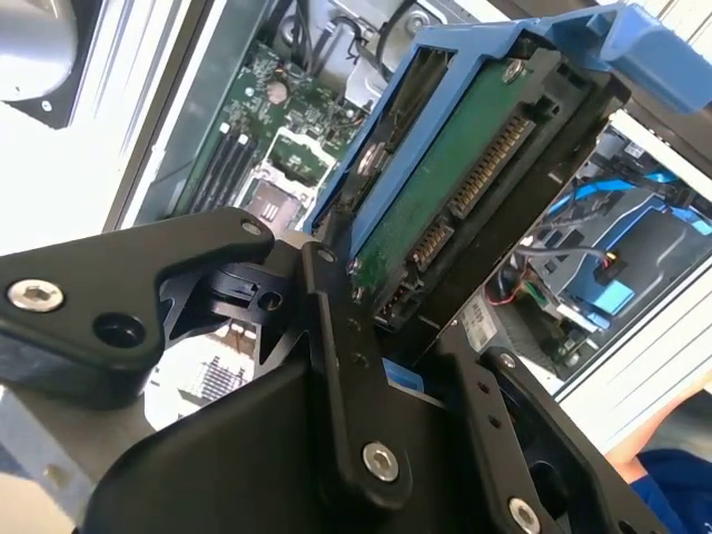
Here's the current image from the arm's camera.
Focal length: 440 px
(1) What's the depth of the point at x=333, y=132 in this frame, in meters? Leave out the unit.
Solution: 0.452
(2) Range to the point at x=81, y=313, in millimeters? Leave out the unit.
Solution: 66
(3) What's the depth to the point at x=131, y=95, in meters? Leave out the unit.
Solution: 0.478
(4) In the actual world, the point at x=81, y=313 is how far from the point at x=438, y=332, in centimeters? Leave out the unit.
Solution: 8.0
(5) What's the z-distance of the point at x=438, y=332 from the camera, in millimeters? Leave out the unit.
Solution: 115
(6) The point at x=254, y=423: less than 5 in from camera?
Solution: yep
